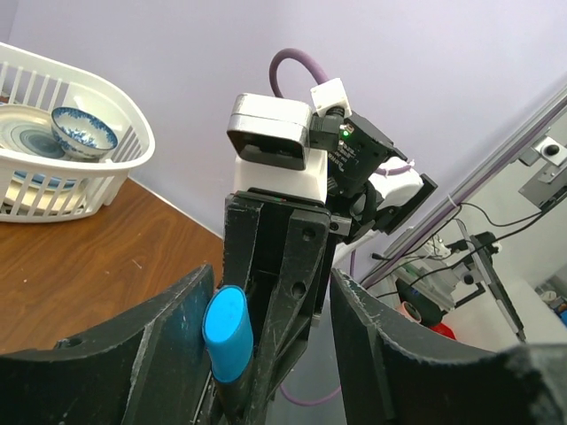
Query: Which is the more distant of pixel (453, 225) and pixel (207, 210)? Tell me briefly.
Result: That would be pixel (453, 225).
Query: Depth of pixel (62, 230) from the viewer? Tell me briefly.
Result: About 0.604 m.
Query: distance pixel (453, 225) and pixel (127, 164)
Tell me briefly.
Result: Just about 1.060 m.
Query: What's the z-distance of pixel (547, 73) from the camera? Tell me briefly.
Result: Roughly 0.684 m.
Query: In this picture, how far from the camera is pixel (367, 217)? Tell me briefly.
Result: Somewhere near 0.346 m.
Query: Depth reading at pixel (127, 164)? Tell me briefly.
Result: 0.581 m from the camera.
Query: Pixel (207, 210) to pixel (547, 73), how far? Tell me briefly.
Result: roughly 0.816 m
